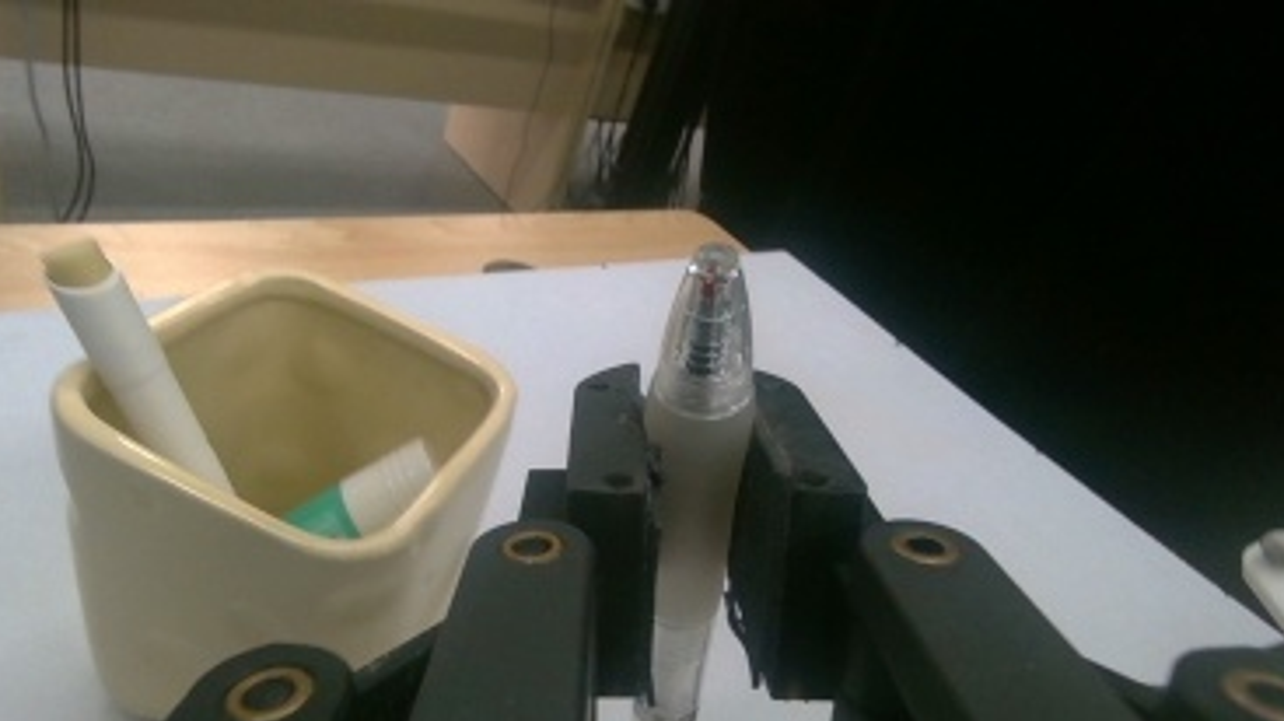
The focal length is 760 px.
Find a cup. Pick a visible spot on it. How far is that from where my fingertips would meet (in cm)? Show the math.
Where the fingertips would meet: pixel (669, 433), depth ≈ 11.2 cm
Cup: pixel (320, 379), depth ≈ 22.4 cm
Ahead = object depth − fingertip depth = 22.4 − 11.2 = 11.2 cm
Right of the fingertips ≈ -9.3 cm
Down from the fingertips ≈ -1.4 cm
Straight-line distance = √(ahead² + right² + down²) = √(11.2² + (-9.3)² + (-1.4)²) = 14.6 cm
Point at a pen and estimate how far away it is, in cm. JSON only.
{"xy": [701, 393], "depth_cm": 9.1}
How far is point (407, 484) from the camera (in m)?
0.205
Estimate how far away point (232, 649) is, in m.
0.167
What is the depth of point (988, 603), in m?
0.065
